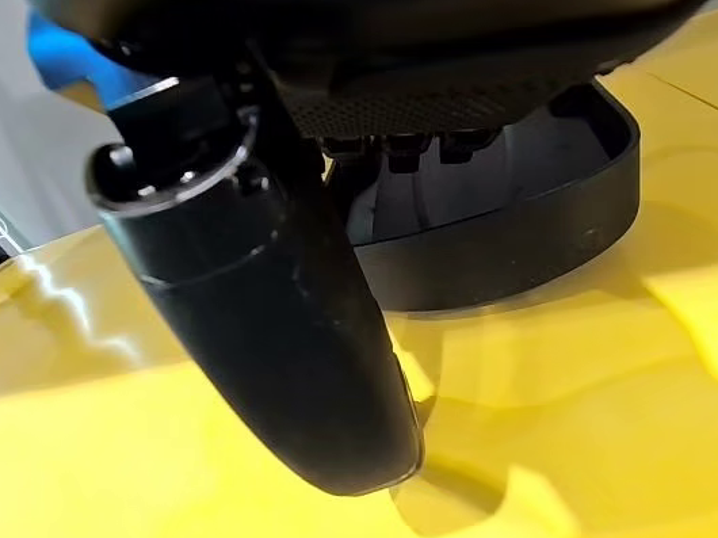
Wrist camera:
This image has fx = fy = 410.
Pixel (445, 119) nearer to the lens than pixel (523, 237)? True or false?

True.

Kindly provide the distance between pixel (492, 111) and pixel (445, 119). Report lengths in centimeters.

Around 0.8 cm.

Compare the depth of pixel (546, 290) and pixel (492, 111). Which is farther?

Pixel (546, 290).

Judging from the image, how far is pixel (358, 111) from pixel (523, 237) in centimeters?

Around 9.2 cm.

